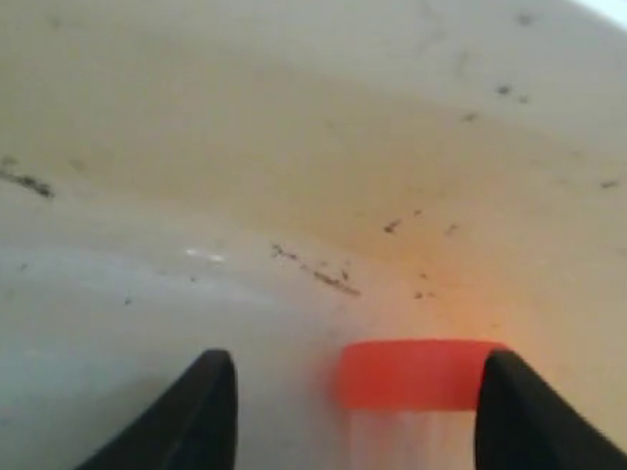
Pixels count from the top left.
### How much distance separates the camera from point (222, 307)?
Approximately 13.8 cm.

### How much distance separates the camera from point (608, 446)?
Approximately 8.7 cm.

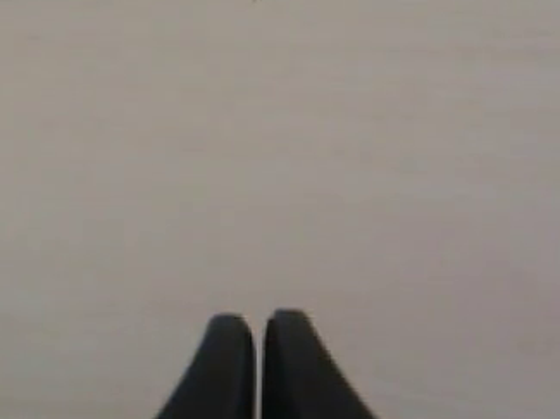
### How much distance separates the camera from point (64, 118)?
Approximately 32.4 cm.

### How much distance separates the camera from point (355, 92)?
Approximately 31.4 cm.

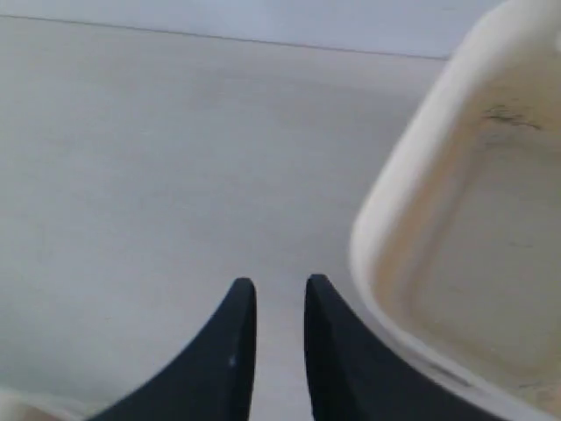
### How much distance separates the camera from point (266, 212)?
Approximately 43.3 cm.

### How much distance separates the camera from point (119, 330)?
Approximately 41.4 cm.

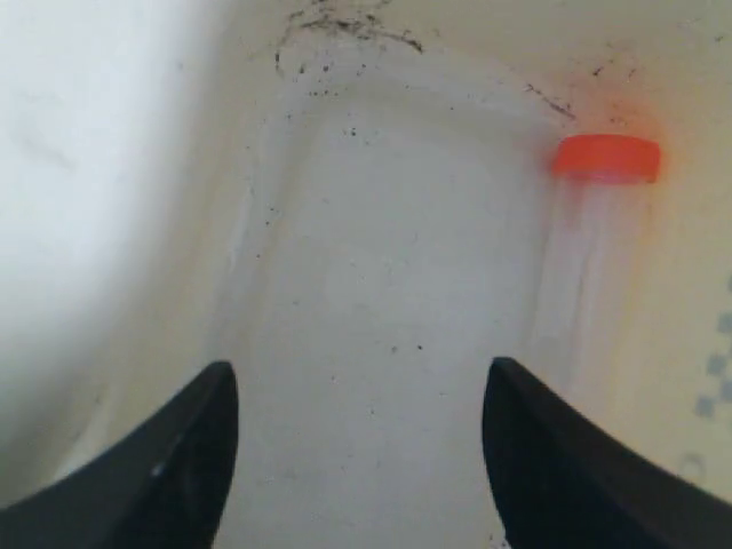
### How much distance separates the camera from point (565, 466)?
Approximately 8.5 cm.

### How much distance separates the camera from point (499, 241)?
Approximately 22.5 cm.

